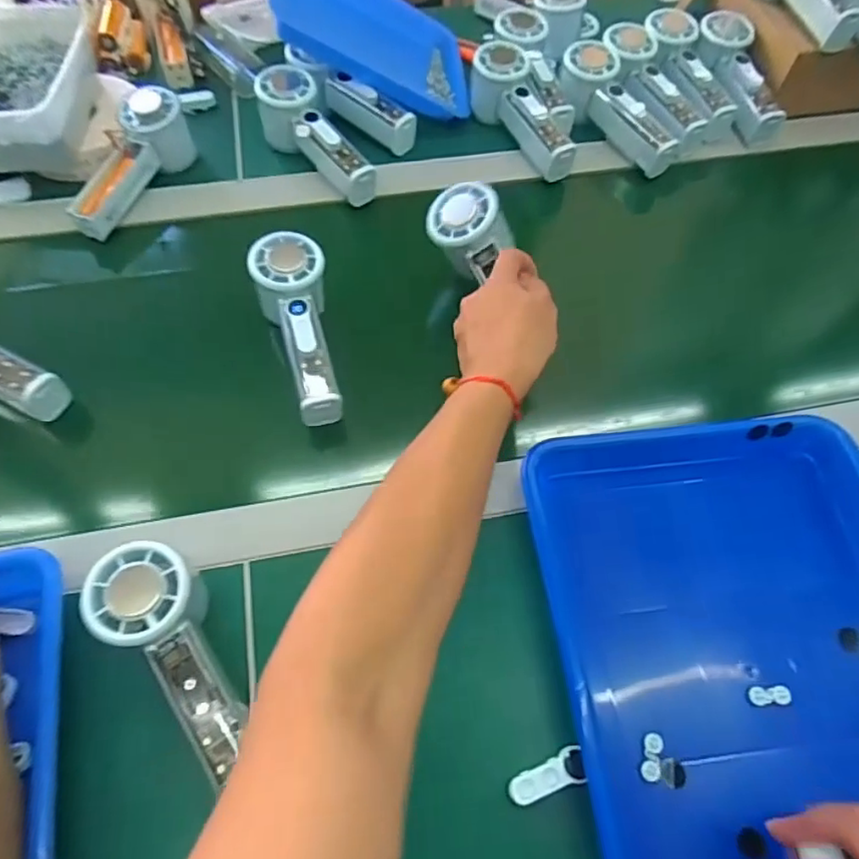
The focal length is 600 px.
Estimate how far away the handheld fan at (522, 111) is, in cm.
60.8
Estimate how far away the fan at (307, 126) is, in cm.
58.4
